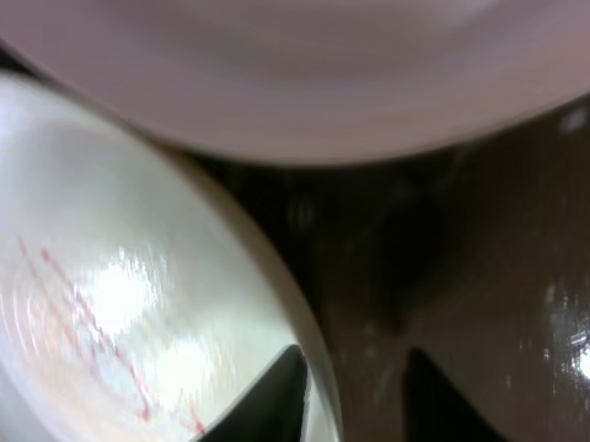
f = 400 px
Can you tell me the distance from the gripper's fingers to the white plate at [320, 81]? about 6.6 centimeters
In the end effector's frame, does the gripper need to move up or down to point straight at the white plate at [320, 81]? up
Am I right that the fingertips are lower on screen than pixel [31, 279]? yes
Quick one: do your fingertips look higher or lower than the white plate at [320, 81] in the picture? lower
